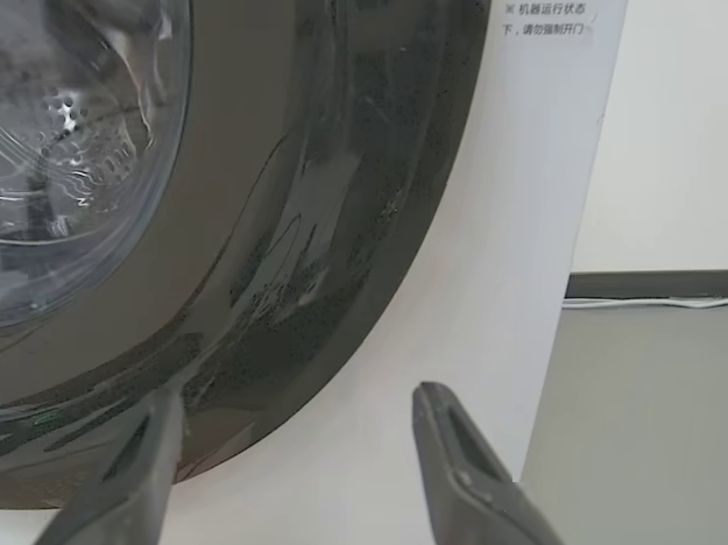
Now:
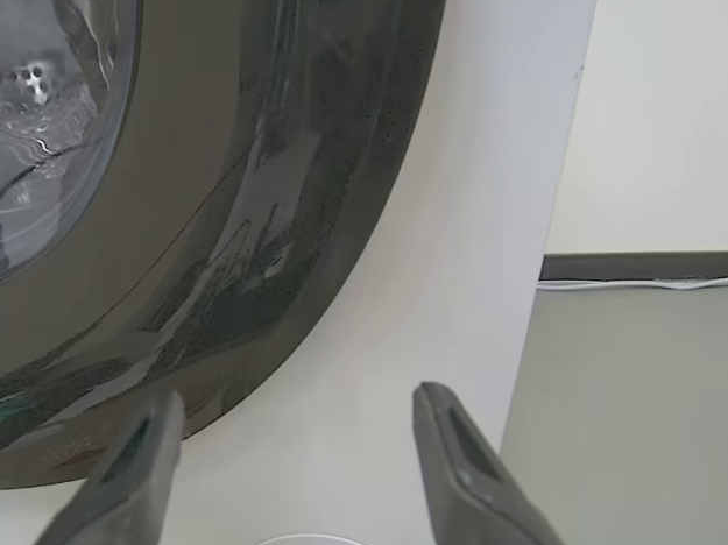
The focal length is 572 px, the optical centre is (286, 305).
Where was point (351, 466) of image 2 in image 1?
[378, 486]
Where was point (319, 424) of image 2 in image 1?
[349, 445]
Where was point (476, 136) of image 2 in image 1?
[503, 177]
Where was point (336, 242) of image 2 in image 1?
[374, 279]
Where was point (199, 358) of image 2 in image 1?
[241, 384]
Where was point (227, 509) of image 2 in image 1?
[257, 527]
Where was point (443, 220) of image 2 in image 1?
[471, 254]
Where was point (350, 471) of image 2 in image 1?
[377, 490]
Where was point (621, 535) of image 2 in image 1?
out of view
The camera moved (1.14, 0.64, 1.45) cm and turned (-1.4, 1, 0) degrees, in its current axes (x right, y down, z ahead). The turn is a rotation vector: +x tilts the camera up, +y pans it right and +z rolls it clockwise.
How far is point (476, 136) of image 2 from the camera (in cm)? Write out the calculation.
In image 1: (503, 177)
Lens distortion: small
Without the rotation = (503, 177) rotated by (1.4, -1, 0) degrees = (493, 163)
Disparity in y = 163 - 136 = 27 px
Pixels from centre = 163 - 305 = -142 px
Depth = (focal length * move down - pixels from centre * move ahead) / disparity = (572 * 0.64 - (-142) * 1.45) / 27 = (366.08 - (-205.9)) / 27 = 571.98 / 27 = 21.2 cm
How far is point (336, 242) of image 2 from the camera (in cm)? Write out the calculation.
In image 1: (374, 279)
Lens distortion: small
Without the rotation = (374, 279) rotated by (1.4, -1, 0) degrees = (364, 265)
Disparity in x = 364 - 336 = 28 px
Pixels from centre = 364 - 286 = 78 px
Depth = (focal length * move right - pixels from centre * move ahead) / disparity = (572 * 1.14 - 78 * 1.45) / 28 = (652.08 - 113.1) / 28 = 538.98 / 28 = 19.2 cm
